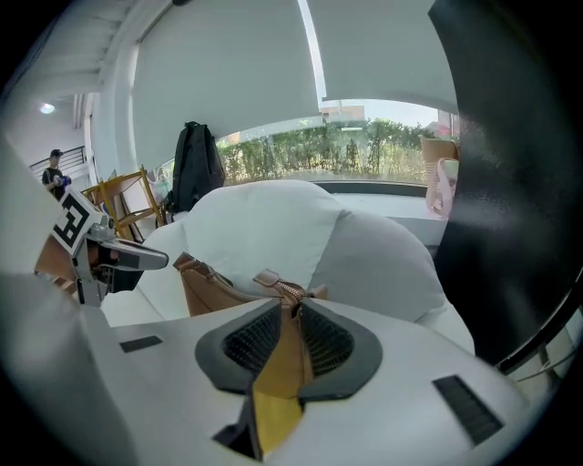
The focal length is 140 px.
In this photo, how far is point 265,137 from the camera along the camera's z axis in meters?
0.680

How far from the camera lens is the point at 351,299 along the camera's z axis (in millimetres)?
205

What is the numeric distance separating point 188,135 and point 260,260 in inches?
31.82

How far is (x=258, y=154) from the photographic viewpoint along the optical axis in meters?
0.750

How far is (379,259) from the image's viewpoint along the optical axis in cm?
20.2

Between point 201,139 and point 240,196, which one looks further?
point 201,139

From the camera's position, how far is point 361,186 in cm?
59.6

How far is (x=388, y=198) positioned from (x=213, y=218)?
0.667m

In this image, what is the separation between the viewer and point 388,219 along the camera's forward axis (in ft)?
0.790

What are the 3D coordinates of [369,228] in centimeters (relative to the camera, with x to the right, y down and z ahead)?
(14.6, 0.1, 23.6)

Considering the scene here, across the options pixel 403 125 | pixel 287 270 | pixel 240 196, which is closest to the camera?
pixel 287 270

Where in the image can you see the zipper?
(282, 289)

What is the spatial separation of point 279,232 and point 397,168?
2.389 feet

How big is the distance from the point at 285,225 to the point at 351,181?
48.8 centimetres

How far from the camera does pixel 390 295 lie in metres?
0.173

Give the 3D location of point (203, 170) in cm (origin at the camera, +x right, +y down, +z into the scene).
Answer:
(-43.3, -28.5, 57.3)

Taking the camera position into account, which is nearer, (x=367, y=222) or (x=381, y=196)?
(x=367, y=222)

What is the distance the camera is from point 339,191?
633 millimetres
